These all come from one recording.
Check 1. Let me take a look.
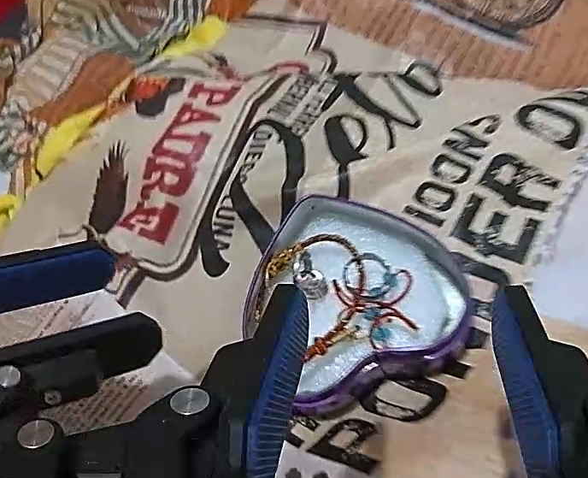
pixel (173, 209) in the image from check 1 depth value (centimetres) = 31.2
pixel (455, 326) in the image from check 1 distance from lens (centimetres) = 21.5
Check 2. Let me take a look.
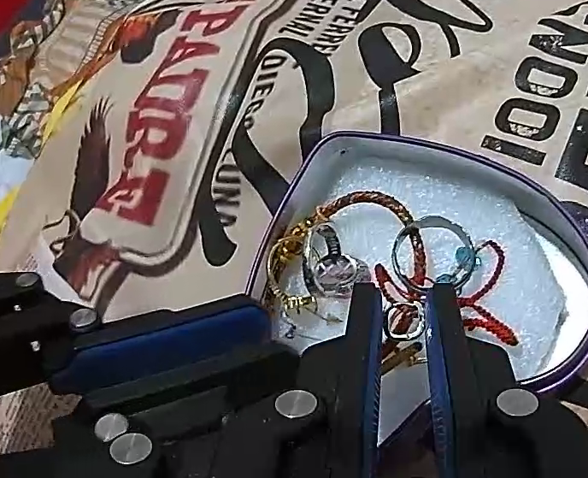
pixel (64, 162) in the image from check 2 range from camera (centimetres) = 28.4
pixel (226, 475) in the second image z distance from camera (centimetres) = 7.1
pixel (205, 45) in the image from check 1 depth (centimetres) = 50.8
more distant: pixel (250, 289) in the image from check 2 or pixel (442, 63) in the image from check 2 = pixel (442, 63) in the image from check 2
